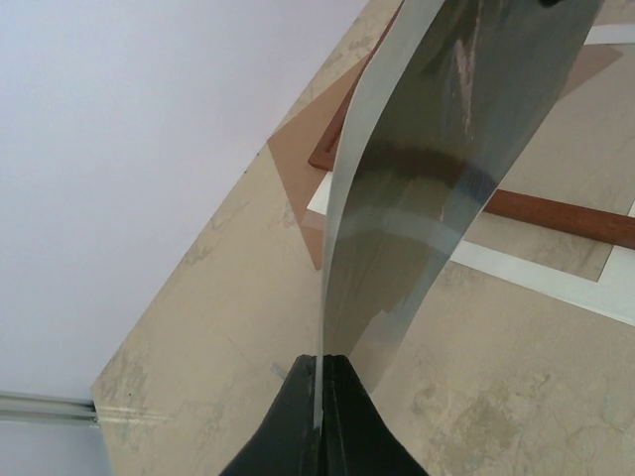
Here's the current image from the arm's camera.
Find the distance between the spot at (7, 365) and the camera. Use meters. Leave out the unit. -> 0.585
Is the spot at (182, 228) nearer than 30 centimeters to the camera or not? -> No.
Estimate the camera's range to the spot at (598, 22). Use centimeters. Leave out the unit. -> 41.8
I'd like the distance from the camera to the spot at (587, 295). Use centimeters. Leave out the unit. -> 32.2
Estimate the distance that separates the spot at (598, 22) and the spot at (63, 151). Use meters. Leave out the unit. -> 0.664
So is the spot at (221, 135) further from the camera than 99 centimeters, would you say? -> No.
